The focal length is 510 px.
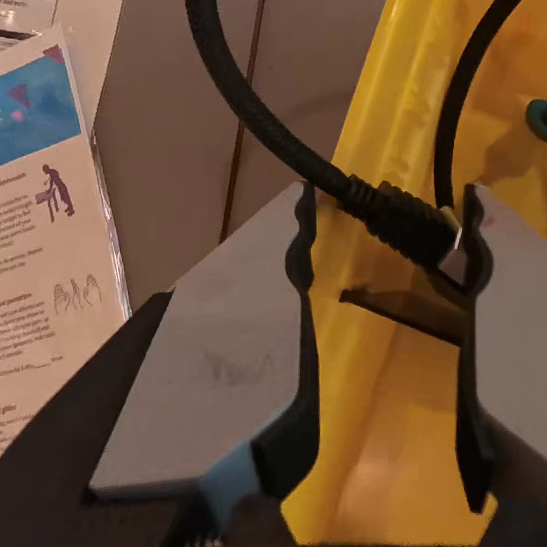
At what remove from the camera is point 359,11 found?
0.796ft

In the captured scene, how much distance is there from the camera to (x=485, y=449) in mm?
68

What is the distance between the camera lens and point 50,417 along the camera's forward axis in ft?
0.268

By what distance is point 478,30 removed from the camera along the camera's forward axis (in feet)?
0.530

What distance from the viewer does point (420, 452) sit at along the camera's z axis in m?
0.232

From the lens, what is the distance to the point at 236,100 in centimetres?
12.5
